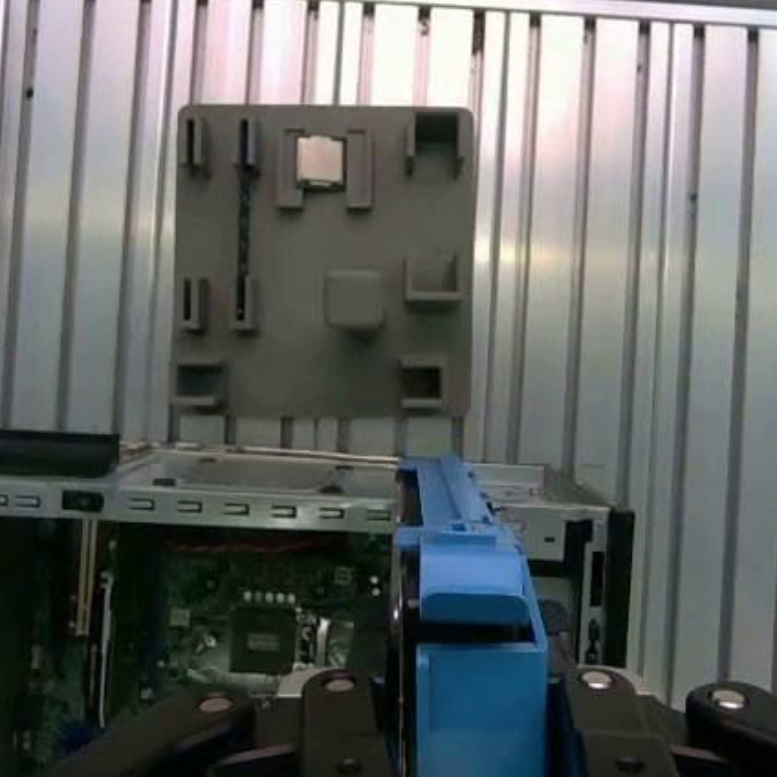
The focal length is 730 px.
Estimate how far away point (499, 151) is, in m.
0.524
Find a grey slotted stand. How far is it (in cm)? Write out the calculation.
Location: (325, 218)
Endpoints: (320, 415), (327, 107)
Size in pixels = √((327 − 320)² + (415 − 107)²) = 308 px
Physical size ≈ 21.6 cm
Depth = focal length × physical size / size in pixels = 730 × 21.6 / 308 = 51.2 cm
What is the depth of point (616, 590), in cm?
34.5
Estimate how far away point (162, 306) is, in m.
0.515
